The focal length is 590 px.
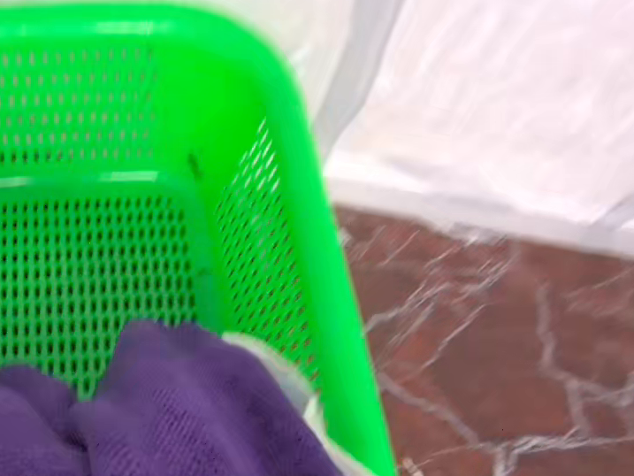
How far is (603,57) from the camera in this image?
0.41 meters

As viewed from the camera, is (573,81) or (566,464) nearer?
(566,464)

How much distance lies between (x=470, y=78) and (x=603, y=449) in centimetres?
21.0

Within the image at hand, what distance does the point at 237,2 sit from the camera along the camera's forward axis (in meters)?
0.36

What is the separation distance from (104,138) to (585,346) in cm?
31.3

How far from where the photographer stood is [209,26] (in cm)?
33.9

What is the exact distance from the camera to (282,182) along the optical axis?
309 millimetres

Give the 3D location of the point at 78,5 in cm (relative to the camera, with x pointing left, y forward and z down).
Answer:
(12.6, 31.9, -11.7)

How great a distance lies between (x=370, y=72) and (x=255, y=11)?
0.258 feet

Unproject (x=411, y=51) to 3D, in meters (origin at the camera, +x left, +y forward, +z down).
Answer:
(-0.044, 0.393, -0.094)

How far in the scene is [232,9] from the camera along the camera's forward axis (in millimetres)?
362

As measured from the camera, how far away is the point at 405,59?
397 mm

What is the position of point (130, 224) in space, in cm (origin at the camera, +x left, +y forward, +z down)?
(11.5, 36.8, -1.0)

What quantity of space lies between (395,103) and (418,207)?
0.222ft

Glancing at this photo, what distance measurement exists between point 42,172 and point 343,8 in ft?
0.63

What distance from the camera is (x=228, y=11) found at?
1.192 ft

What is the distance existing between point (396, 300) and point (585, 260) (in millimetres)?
129

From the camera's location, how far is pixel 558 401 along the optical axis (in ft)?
1.32

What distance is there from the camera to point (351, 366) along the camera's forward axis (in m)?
0.26
